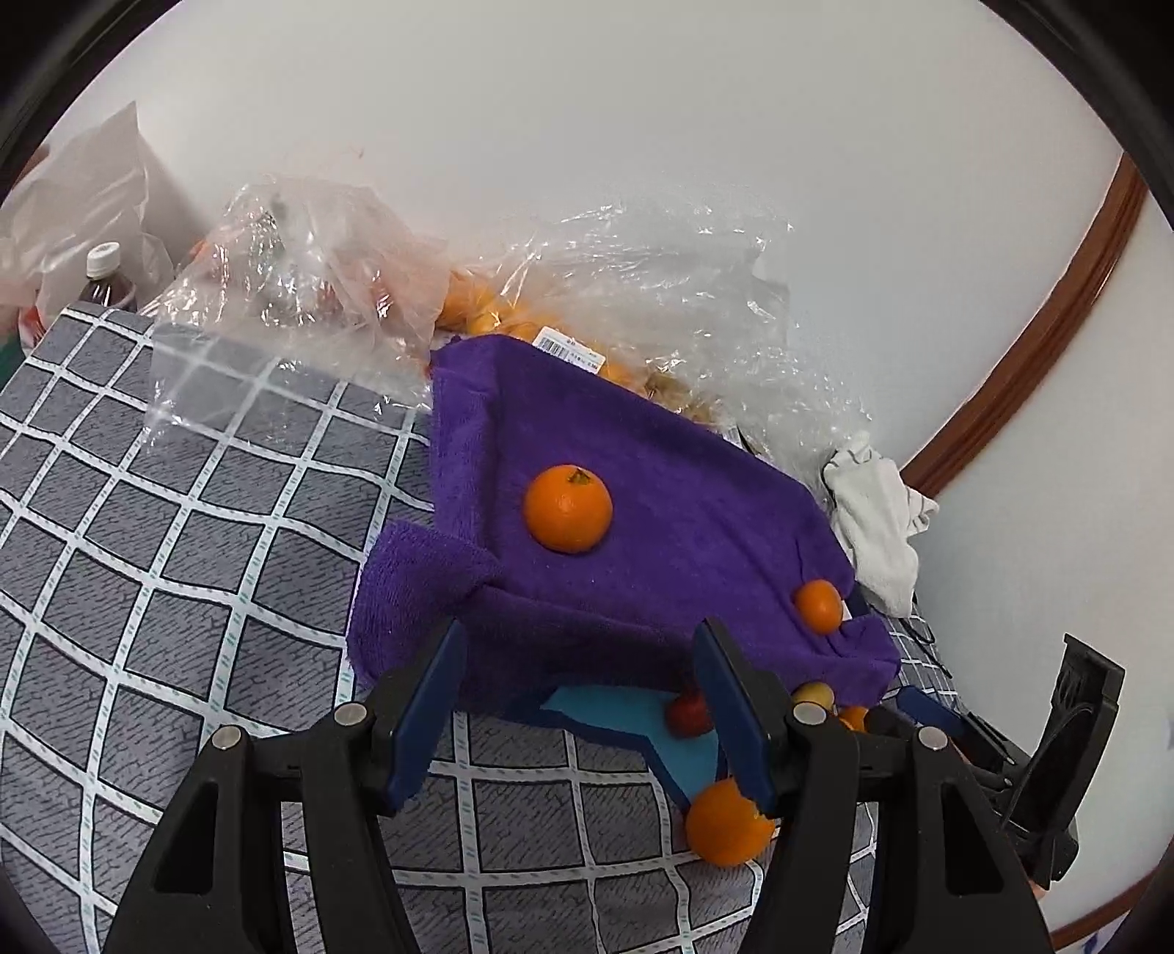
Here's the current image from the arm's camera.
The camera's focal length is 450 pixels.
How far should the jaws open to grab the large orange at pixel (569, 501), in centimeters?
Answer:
4.2
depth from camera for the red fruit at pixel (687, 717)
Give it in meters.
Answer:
0.180
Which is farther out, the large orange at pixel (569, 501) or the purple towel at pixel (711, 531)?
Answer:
purple towel
